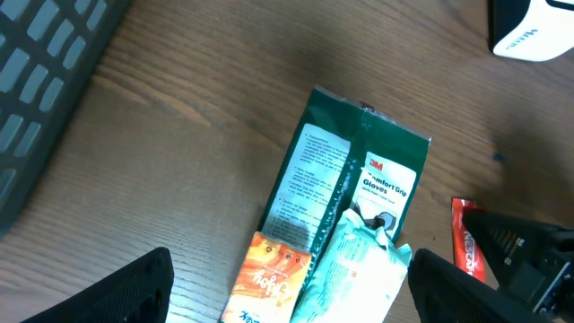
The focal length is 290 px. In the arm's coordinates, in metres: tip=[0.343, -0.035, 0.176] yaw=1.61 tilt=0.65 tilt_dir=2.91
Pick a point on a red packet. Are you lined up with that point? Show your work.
Red packet: pixel (469, 258)
Going straight down, the gripper lands at: (249, 229)
Gap right in the image ≈ 0.234 m
Gap up in the image ≈ -0.031 m
Image right, in the arm's axes = (cos(yaw), sin(yaw)) = (cos(1.61), sin(1.61)) = (-0.039, 0.999)
Image up, in the arm's axes = (-sin(yaw), cos(yaw)) = (-0.999, -0.039)
Move = gap right × image right + gap up × image up = 0.234 × (-0.039, 0.999) + (-0.031) × (-0.999, -0.039) = (0.022, 0.235) m
Target = tip + move = (0.343, -0.035) + (0.022, 0.235) = (0.365, 0.200) m
Distance to move = √(0.022² + 0.235²) = 0.236 m
Lined up (within 0.02 m)? 0.236 ≥ 0.02, so no
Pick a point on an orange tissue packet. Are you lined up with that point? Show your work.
Orange tissue packet: pixel (273, 270)
Going straight down, the gripper lands at: (249, 229)
Gap right in the image ≈ 0.018 m
Gap up in the image ≈ -0.030 m
Image right, in the arm's axes = (cos(yaw), sin(yaw)) = (cos(1.61), sin(1.61)) = (-0.039, 0.999)
Image up, in the arm's axes = (-sin(yaw), cos(yaw)) = (-0.999, -0.039)
Move = gap right × image right + gap up × image up = 0.018 × (-0.039, 0.999) + (-0.030) × (-0.999, -0.039) = (0.029, 0.019) m
Target = tip + move = (0.343, -0.035) + (0.029, 0.019) = (0.372, -0.016) m
Distance to move = √(0.029² + 0.019²) = 0.035 m
Lined up (within 0.02 m)? 0.035 ≥ 0.02, so no
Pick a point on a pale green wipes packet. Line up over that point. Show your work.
Pale green wipes packet: pixel (360, 274)
Going straight down, the gripper lands at: (249, 229)
Gap right in the image ≈ 0.092 m
Gap up in the image ≈ -0.036 m
Image right, in the arm's axes = (cos(yaw), sin(yaw)) = (cos(1.61), sin(1.61)) = (-0.039, 0.999)
Image up, in the arm's axes = (-sin(yaw), cos(yaw)) = (-0.999, -0.039)
Move = gap right × image right + gap up × image up = 0.092 × (-0.039, 0.999) + (-0.036) × (-0.999, -0.039) = (0.032, 0.093) m
Target = tip + move = (0.343, -0.035) + (0.032, 0.093) = (0.375, 0.058) m
Distance to move = √(0.032² + 0.093²) = 0.098 m
Already lined up (within 0.02 m)? 0.098 ≥ 0.02, so no
